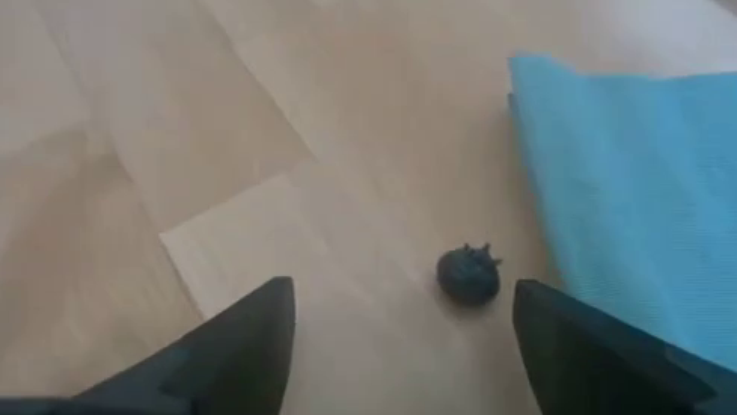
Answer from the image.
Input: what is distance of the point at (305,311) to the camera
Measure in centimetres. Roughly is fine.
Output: The point at (305,311) sits about 11 centimetres away.
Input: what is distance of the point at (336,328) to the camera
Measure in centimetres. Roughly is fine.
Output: The point at (336,328) sits about 11 centimetres away.
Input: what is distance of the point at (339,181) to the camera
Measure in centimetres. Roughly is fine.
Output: The point at (339,181) sits about 14 centimetres away.
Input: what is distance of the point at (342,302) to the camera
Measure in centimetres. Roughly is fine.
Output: The point at (342,302) sits about 12 centimetres away.
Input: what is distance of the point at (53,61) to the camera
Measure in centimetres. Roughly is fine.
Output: The point at (53,61) sits about 15 centimetres away.
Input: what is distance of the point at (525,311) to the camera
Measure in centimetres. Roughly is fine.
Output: The point at (525,311) sits about 10 centimetres away.
